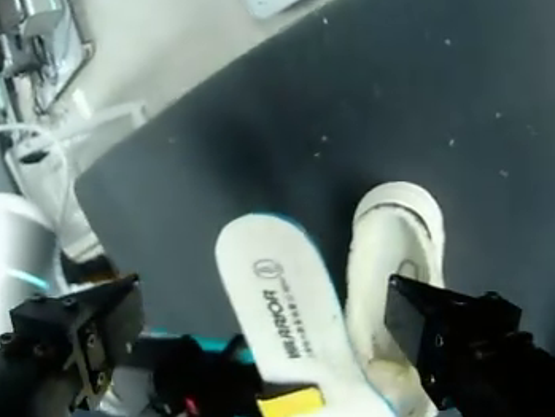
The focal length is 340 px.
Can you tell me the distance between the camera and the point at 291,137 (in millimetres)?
305

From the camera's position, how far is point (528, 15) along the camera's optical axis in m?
0.160

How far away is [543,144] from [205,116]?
323mm

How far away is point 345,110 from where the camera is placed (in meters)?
0.268

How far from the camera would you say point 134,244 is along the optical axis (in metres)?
0.551

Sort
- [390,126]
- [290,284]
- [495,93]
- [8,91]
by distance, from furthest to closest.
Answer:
[8,91]
[390,126]
[495,93]
[290,284]

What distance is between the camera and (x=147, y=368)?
0.727 feet

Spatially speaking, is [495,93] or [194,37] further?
[194,37]

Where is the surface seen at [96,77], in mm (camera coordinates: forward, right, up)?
(1527, -983, 686)

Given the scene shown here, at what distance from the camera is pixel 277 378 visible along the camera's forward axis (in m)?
0.207

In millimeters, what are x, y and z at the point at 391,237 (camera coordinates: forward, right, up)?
(254, 90, -25)

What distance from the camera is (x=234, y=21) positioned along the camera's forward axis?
1.023 meters

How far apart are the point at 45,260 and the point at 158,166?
200mm

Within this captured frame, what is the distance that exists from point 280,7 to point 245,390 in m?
0.966

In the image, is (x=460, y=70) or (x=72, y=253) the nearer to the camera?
(x=460, y=70)

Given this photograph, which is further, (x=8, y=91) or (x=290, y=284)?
(x=8, y=91)

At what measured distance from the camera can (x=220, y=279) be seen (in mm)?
465

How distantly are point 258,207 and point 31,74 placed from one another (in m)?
2.346

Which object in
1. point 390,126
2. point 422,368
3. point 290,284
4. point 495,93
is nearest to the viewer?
point 422,368

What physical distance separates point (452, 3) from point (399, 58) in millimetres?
61

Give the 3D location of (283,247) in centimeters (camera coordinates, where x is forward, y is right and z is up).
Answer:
(17.0, 0.3, -2.0)

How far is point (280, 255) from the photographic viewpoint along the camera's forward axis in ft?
0.565

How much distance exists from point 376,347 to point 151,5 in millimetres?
1428
